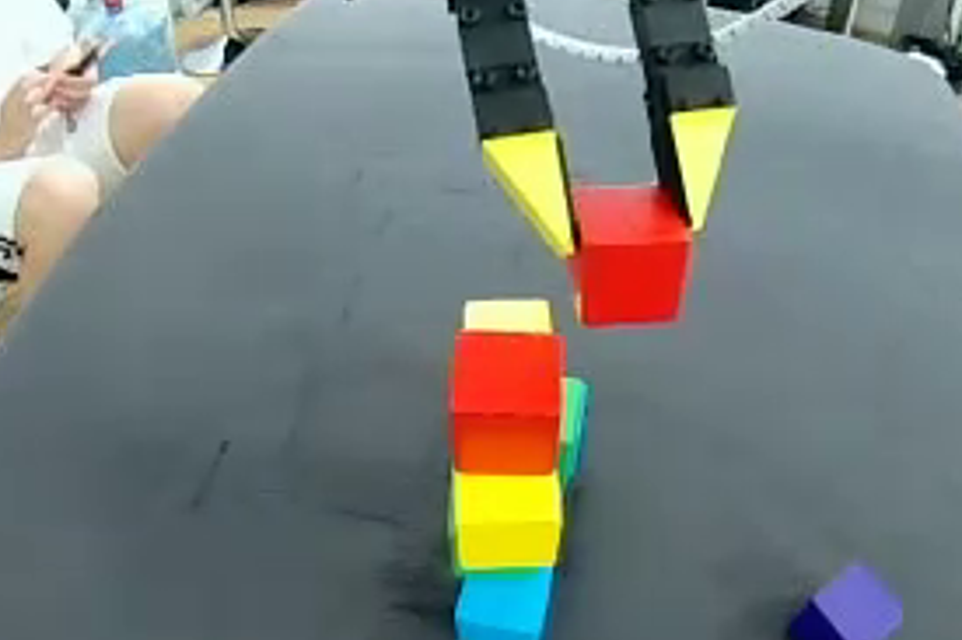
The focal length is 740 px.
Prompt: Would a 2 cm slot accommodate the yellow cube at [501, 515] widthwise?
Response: no

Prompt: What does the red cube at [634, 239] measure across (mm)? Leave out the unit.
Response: 32

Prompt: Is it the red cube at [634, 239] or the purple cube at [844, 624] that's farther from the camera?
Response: purple cube

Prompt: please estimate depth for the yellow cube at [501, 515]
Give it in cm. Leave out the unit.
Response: 21

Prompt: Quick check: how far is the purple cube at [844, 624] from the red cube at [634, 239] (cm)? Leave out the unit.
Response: 17

